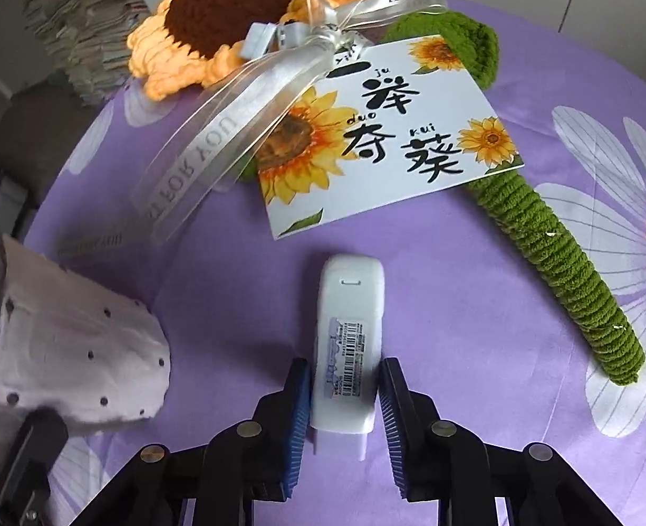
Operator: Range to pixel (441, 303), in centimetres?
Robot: 11.9 cm.
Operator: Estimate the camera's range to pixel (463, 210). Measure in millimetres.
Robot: 130 mm.
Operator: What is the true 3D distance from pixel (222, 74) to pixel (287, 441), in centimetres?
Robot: 16.1 cm.
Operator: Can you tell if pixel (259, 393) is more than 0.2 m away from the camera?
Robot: No.
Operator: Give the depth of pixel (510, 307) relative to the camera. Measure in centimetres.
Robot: 11.4 cm.
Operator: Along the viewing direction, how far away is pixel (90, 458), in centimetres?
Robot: 11.6 cm.
